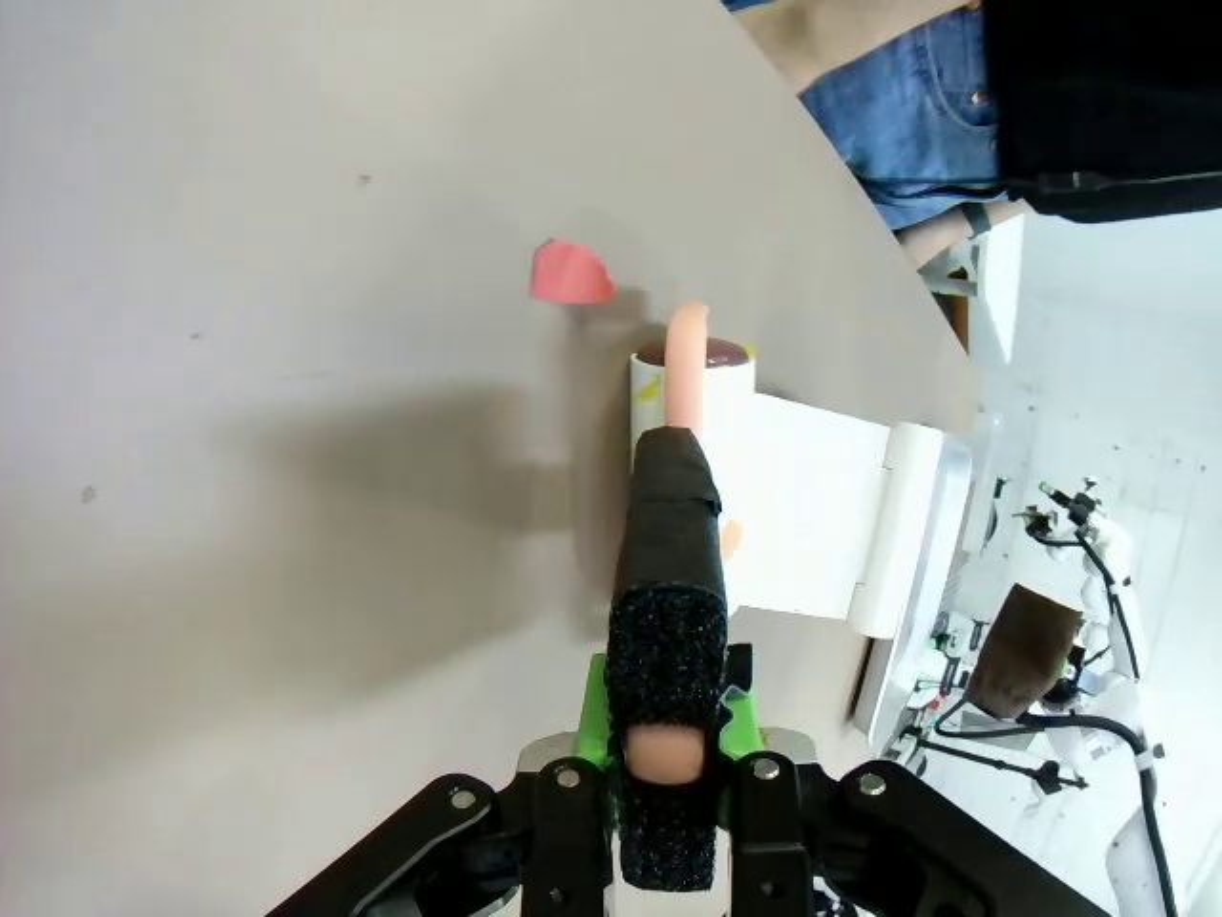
Q: check: width of the small pink scrap near (569, 274) < 0.3in? Write 1 for yes and 0 for no.
A: 0
Q: How far is the small pink scrap near (569, 274) from where the picture was taken? Answer in inches. Tell me briefly.
A: It's roughly 8.6in from the lens.
